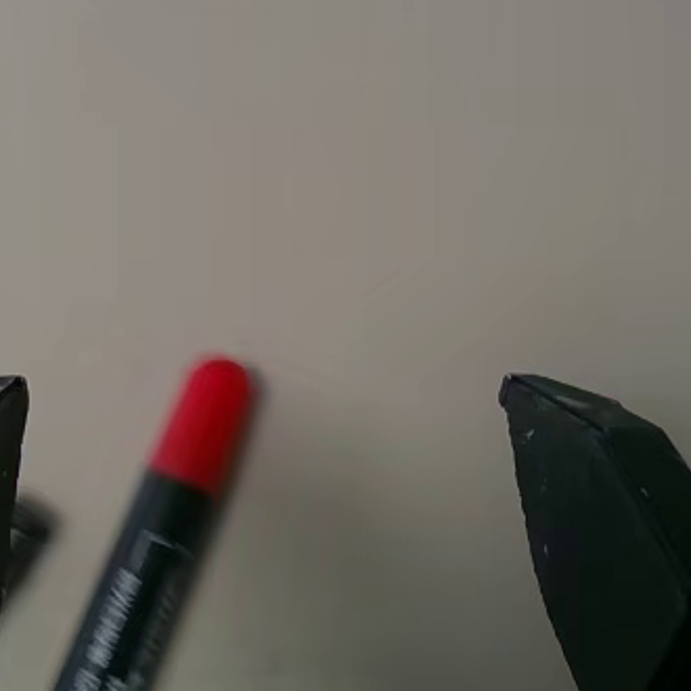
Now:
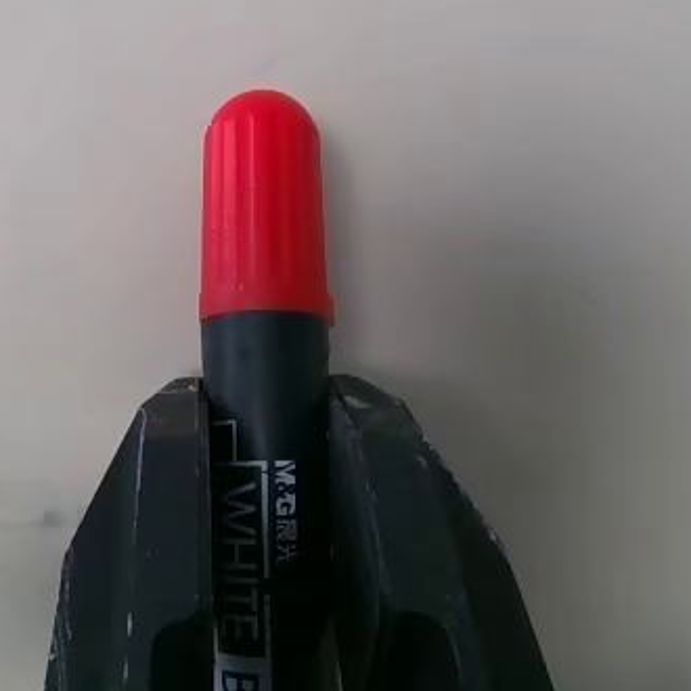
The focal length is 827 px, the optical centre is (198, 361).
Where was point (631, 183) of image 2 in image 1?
[655, 401]
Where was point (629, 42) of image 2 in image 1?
[644, 304]
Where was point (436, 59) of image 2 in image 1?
[504, 326]
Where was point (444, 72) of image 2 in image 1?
[511, 334]
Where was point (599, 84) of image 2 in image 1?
[625, 334]
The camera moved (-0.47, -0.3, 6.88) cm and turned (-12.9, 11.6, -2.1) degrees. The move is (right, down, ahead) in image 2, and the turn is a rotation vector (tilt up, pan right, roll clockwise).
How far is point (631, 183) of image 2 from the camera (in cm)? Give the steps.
In image 1: (655, 401)
Lens distortion: small
Without the rotation = (655, 401) rotated by (12.9, -11.6, 2.1) degrees = (461, 230)
Shift in x = 461 − 631 = -170 px
Pixels from centre = 461 − 198 = 263 px
Depth = (focal length × move right − pixels from centre × move ahead) / shift = (827 × (-0.47) − 263 × 6.88) / (-170) = (-388.69 − 1809.44) / (-170) = -2198.13 / (-170) = 12.9 cm
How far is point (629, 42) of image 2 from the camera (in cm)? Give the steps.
In image 1: (644, 304)
Lens distortion: small
Without the rotation = (644, 304) rotated by (12.9, -11.6, 2.1) degrees = (463, 136)
Shift in x = 463 − 629 = -166 px
Pixels from centre = 463 − 198 = 265 px
Depth = (focal length × move right − pixels from centre × move ahead) / shift = (827 × (-0.47) − 265 × 6.88) / (-166) = (-388.69 − 1823.2) / (-166) = -2211.89 / (-166) = 13.3 cm
